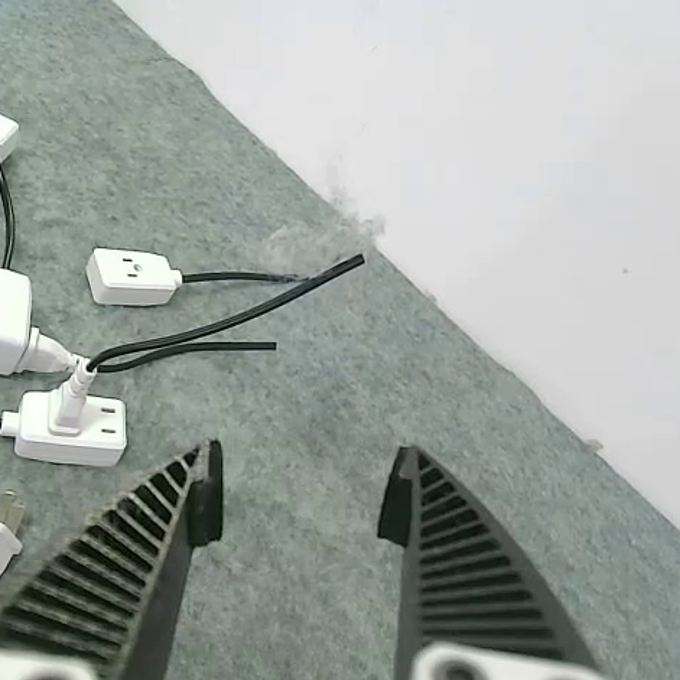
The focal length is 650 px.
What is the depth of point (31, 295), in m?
0.335
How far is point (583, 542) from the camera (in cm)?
48.5
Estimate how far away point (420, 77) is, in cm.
52.6
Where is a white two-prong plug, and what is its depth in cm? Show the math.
Location: (67, 426)
Opposite edges: (38, 391), (100, 465)
Apparent size = √((100 - 38)² + (465 - 391)²) = 97 px
Real size ≈ 4.6 cm
Distance from the camera = focal length × real size / apparent size = 650 × 4.6 / 97 = 30.8 cm
